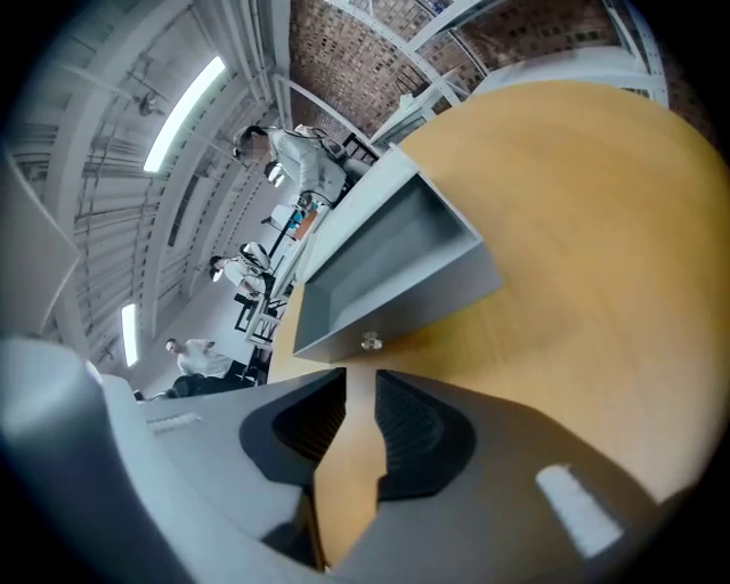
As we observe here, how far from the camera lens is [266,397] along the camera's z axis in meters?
0.061

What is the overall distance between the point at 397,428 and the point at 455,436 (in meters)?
0.046

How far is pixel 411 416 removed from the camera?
6.6 centimetres

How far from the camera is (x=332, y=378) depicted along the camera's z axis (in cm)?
8.6

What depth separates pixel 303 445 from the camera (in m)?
0.062

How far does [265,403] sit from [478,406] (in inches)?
3.26

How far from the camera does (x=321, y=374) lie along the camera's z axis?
0.088 metres

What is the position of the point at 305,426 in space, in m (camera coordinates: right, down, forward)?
(-0.027, 0.062, 0.064)

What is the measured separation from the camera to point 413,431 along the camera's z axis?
2.53 inches

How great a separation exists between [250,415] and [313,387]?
31 millimetres

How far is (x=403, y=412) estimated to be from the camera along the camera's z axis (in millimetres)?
71

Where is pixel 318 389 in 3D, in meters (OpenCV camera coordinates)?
(-0.022, 0.047, 0.074)

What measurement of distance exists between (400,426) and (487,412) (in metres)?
0.046

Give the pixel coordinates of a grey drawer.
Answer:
[389, 261]

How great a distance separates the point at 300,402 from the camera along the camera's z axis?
0.061m
